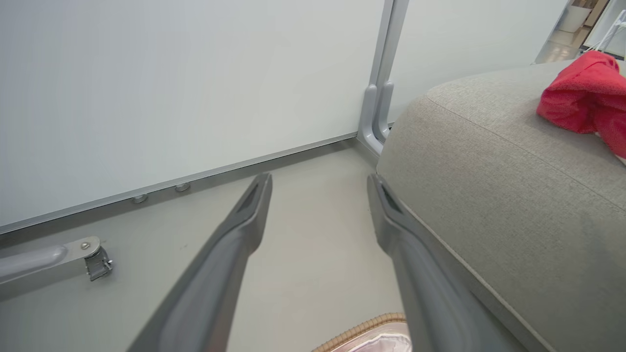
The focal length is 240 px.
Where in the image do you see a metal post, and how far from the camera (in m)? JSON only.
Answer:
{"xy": [376, 112], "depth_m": 0.780}

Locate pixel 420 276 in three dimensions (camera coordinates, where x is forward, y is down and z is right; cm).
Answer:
(6.2, 2.8, 2.8)

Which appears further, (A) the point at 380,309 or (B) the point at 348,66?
(B) the point at 348,66

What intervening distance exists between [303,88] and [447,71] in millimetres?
573

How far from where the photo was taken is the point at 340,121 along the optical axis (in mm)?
731

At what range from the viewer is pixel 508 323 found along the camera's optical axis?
37.9 centimetres

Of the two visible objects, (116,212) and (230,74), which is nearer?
(230,74)

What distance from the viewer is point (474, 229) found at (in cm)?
38.0

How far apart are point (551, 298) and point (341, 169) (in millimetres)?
541

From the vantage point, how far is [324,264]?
1.705 feet

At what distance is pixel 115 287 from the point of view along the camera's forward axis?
1.483 feet

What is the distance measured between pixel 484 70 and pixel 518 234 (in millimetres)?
895

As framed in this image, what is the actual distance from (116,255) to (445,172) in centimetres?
68.2

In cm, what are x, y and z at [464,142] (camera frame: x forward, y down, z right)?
(37.6, -4.2, 24.0)

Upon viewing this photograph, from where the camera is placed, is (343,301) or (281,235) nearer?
(343,301)

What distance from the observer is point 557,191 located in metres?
0.29

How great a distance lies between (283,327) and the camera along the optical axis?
0.42m

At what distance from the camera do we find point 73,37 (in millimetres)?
340
